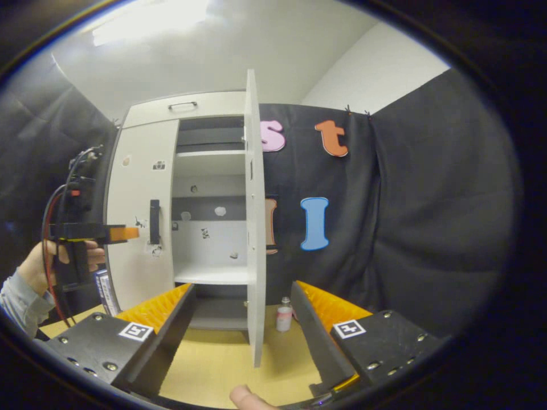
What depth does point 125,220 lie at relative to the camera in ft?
1.486

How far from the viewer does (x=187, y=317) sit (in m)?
0.105

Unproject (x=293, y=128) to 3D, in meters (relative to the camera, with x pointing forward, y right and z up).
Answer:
(1.018, 0.135, 0.524)

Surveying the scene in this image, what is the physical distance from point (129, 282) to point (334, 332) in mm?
673

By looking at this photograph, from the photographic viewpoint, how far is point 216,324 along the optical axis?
0.551m

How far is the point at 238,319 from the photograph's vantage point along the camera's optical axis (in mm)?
609

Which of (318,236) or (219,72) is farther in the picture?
(219,72)

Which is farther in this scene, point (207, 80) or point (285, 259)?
point (207, 80)

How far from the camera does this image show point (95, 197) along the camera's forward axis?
27.74 inches

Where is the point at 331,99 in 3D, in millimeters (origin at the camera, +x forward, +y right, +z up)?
(1514, 651, 1205)

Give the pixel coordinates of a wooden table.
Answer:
[219, 364]

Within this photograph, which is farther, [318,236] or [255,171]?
[318,236]

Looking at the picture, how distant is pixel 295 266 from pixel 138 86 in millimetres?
2648

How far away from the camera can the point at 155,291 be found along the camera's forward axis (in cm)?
45.8

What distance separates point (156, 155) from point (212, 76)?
72.06 inches

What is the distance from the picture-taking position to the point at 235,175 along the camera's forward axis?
0.872 m

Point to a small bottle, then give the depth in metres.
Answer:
[284, 314], 0.687 metres

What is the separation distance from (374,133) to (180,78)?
206.8 cm

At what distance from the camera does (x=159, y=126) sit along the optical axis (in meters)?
0.514
